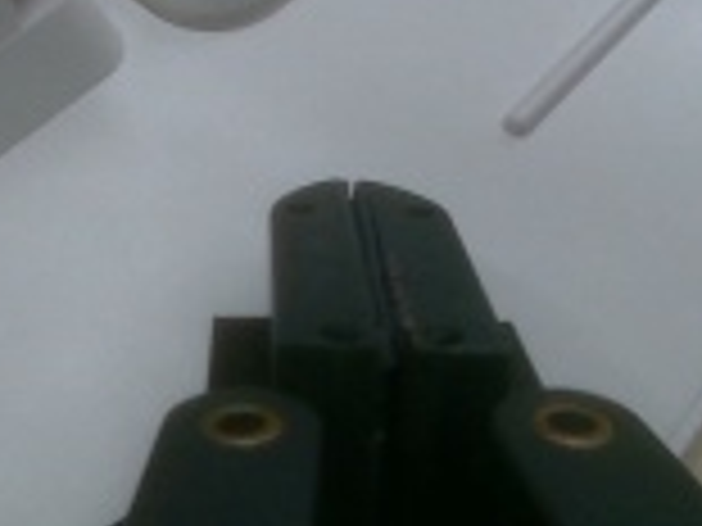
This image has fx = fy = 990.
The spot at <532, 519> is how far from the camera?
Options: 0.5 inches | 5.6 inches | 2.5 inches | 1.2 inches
2.5 inches
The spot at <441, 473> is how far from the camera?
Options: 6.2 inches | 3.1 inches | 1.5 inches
3.1 inches
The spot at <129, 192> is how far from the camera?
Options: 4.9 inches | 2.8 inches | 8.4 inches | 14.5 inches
4.9 inches
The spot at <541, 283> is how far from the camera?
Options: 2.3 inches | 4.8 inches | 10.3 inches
4.8 inches
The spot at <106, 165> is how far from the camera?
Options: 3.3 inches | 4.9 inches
4.9 inches
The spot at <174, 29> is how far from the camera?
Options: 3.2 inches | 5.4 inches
5.4 inches
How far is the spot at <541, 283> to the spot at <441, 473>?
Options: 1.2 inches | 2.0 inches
2.0 inches
